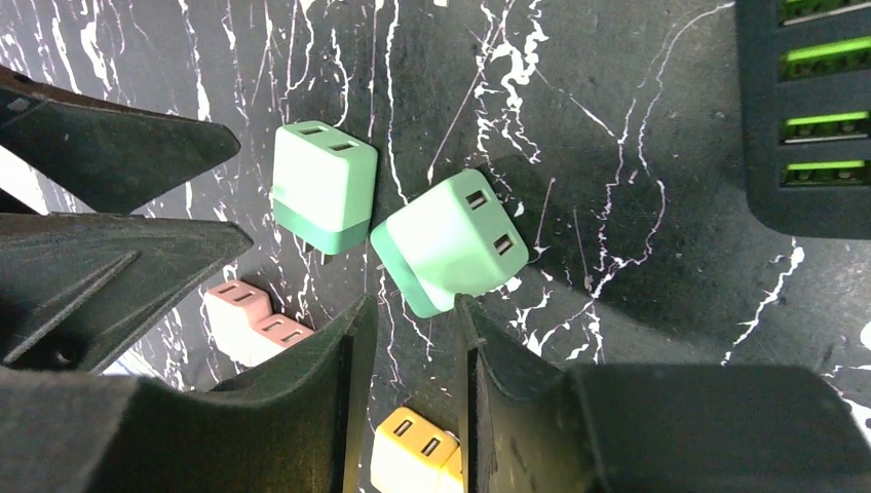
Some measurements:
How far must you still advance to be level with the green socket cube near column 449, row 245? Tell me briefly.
That'd be 0.6 inches.
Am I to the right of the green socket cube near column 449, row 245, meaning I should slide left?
no
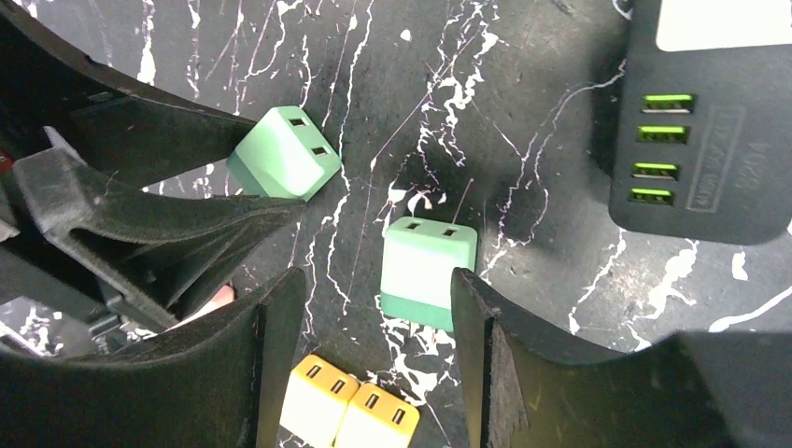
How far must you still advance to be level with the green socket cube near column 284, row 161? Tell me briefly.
That'd be 2.7 inches.
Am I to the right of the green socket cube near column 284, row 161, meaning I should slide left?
yes
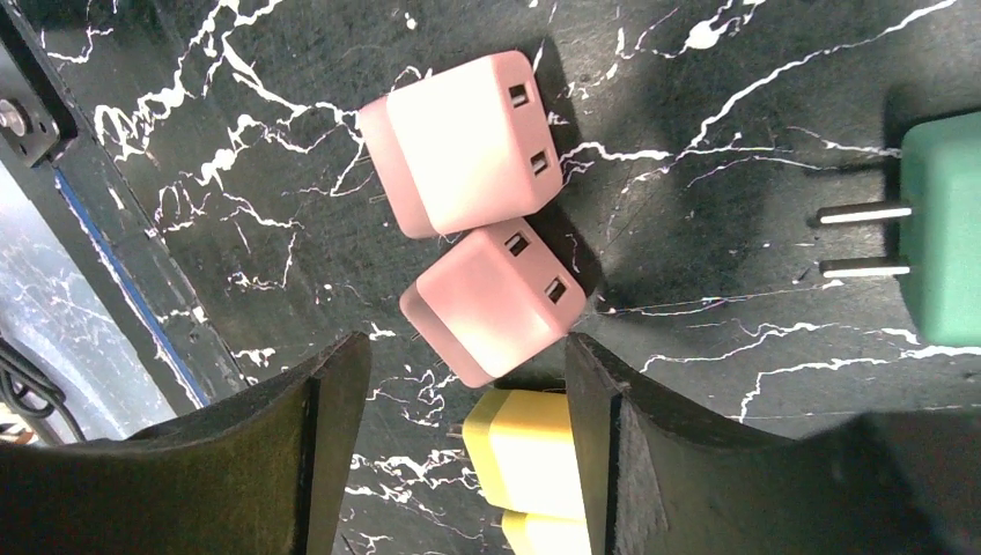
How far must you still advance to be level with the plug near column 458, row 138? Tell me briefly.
That'd be 1.1 inches.
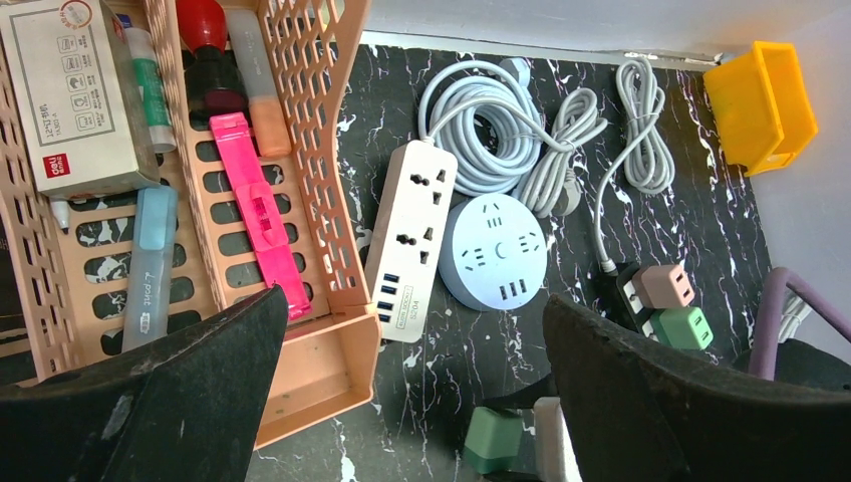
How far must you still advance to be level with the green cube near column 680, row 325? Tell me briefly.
That'd be 5.4 inches.
